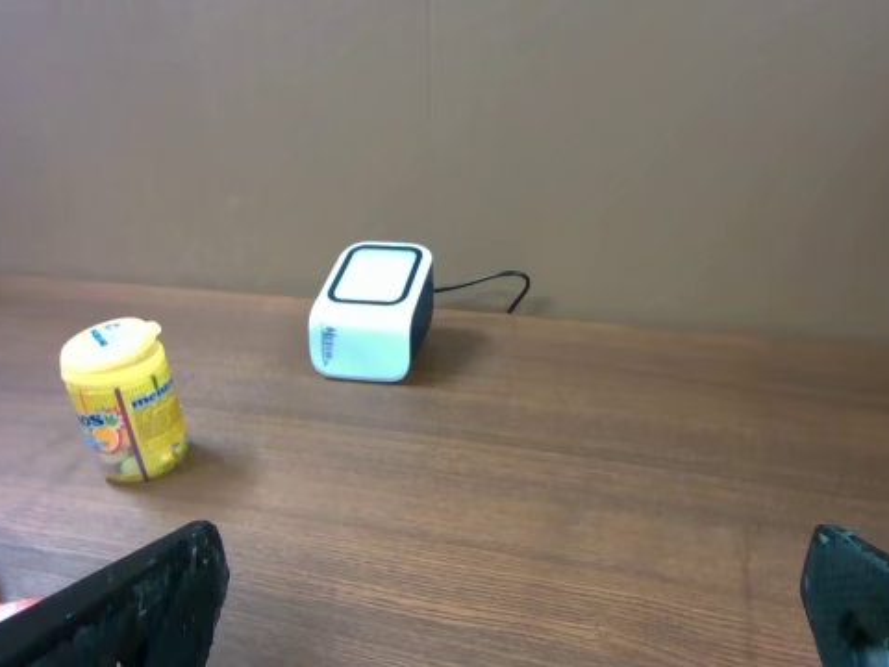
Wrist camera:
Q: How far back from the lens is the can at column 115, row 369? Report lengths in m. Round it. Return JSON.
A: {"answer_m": 0.36}
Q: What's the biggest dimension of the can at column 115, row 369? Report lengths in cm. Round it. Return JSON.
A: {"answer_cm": 11}
